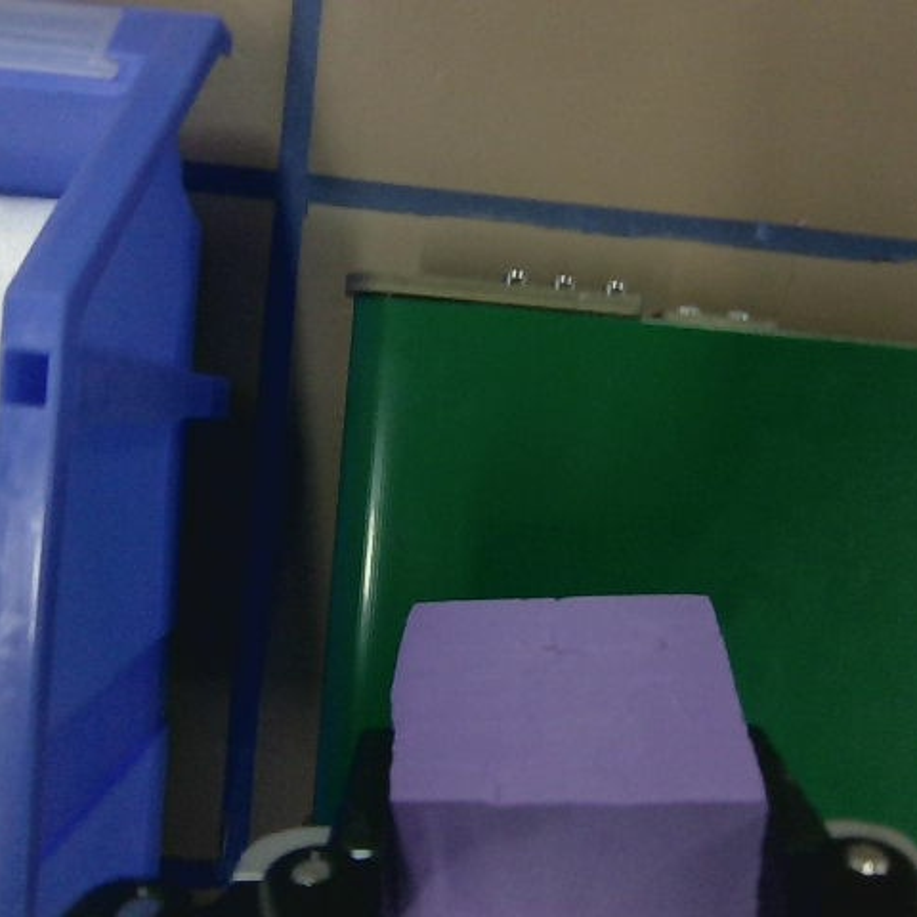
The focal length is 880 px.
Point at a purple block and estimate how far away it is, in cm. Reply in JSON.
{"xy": [575, 774], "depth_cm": 14.1}
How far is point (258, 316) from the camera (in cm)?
30.3
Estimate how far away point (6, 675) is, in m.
0.172
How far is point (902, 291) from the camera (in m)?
0.310
